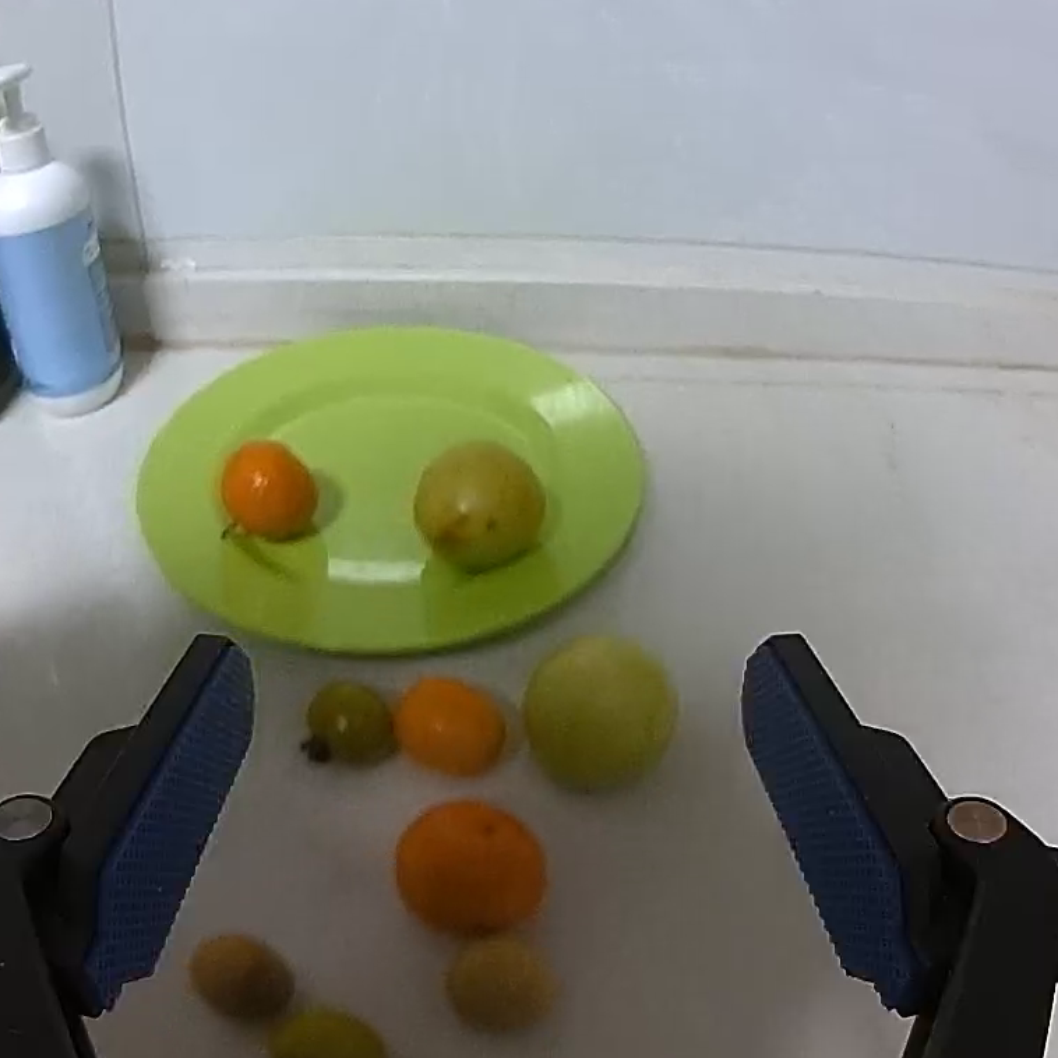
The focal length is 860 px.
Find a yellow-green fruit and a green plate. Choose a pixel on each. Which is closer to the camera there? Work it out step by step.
Yellow-green fruit: pixel (480, 507), depth ≈ 31.3 cm
Green plate: pixel (348, 402), depth ≈ 43.2 cm
Depths: 31.3 < 43.2
Answer: yellow-green fruit
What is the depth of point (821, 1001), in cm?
19.4
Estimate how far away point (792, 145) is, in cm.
43.4
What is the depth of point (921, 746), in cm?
26.8
